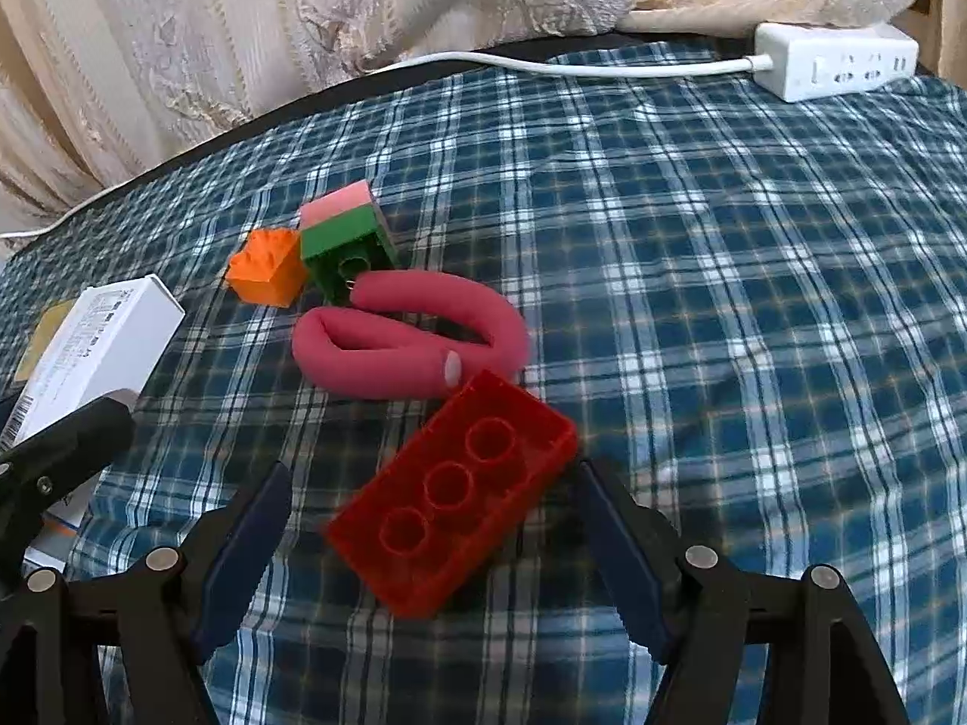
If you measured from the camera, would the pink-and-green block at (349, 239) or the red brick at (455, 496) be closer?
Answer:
the red brick
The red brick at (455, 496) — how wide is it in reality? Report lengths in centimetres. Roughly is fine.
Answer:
approximately 4 cm
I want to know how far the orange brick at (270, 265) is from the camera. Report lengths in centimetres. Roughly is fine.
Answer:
approximately 19 cm
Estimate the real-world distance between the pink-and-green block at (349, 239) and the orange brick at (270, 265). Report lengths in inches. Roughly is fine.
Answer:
approximately 2 in
